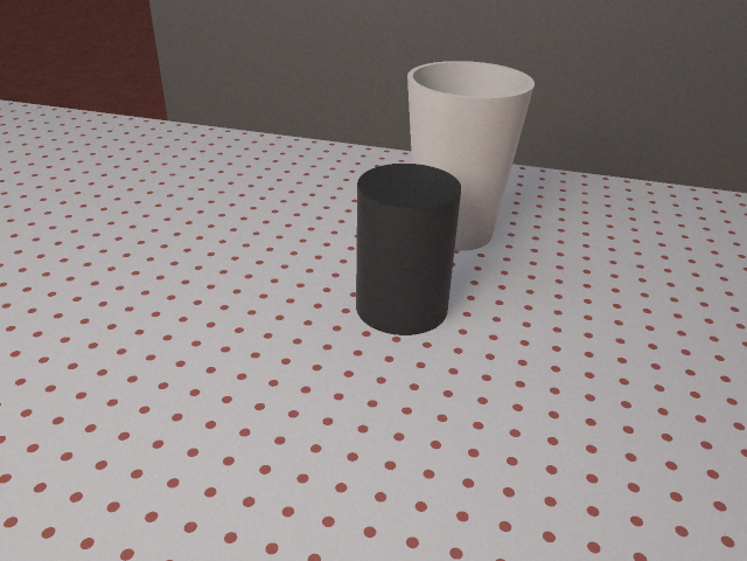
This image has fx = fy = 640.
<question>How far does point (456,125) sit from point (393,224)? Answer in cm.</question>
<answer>8.6 centimetres</answer>
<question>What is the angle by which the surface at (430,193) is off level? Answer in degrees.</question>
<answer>0 degrees</answer>
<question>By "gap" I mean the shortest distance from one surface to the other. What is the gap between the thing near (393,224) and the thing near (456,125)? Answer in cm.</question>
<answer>3.5 centimetres</answer>
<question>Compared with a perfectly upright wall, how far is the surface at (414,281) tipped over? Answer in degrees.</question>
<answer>0 degrees</answer>
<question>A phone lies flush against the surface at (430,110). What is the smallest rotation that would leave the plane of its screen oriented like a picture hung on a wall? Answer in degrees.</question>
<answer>6 degrees</answer>
